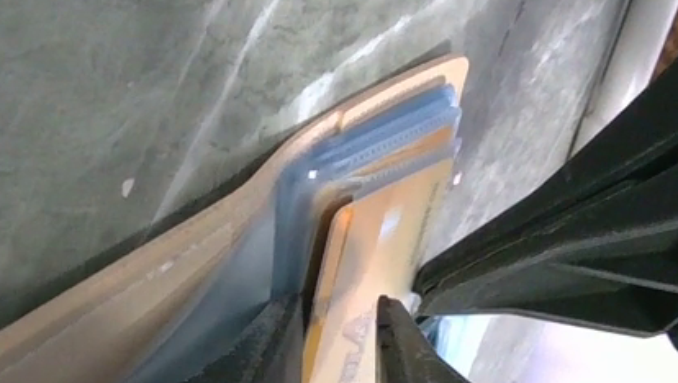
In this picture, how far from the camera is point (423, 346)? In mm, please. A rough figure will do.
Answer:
About 108 mm.
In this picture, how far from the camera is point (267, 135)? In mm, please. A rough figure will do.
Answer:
About 134 mm.
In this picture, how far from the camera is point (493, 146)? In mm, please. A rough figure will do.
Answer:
About 280 mm.
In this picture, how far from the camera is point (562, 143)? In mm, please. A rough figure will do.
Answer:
About 413 mm.
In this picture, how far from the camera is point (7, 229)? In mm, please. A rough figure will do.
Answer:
About 89 mm.
